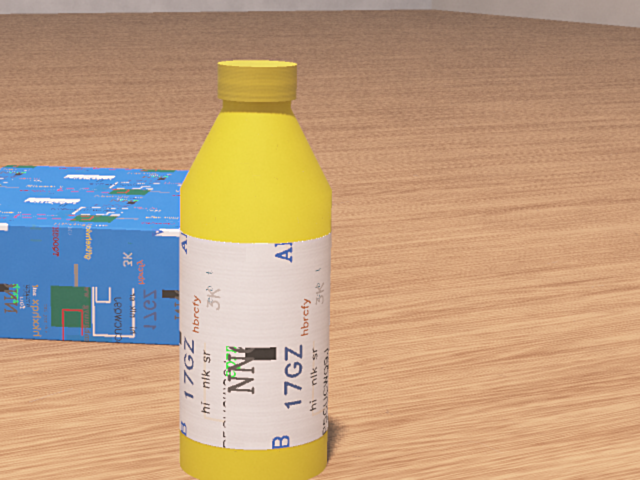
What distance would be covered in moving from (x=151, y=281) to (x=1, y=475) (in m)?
0.206

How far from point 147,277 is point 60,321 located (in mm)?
51

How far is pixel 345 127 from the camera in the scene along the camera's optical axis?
172.7 centimetres

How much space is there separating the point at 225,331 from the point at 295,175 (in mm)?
64

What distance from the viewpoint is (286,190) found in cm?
58.7

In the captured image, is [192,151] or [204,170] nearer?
[204,170]

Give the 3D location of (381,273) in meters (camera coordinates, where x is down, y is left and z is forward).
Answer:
(0.021, -0.038, 0.988)

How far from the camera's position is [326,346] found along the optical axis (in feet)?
2.019

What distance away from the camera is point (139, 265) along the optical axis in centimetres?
80.1

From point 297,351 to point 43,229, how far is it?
24.6 cm

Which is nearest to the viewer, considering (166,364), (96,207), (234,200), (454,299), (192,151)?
(234,200)

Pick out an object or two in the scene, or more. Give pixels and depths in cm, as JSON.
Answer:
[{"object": "box", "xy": [90, 254], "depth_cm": 80.2}]

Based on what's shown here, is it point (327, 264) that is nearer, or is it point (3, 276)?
point (327, 264)

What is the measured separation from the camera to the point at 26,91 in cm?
204.6

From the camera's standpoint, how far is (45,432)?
0.665 m

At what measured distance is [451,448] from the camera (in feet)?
2.145

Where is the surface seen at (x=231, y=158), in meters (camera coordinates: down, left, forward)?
(-0.030, 0.033, 0.589)

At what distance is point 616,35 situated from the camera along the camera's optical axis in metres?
3.442
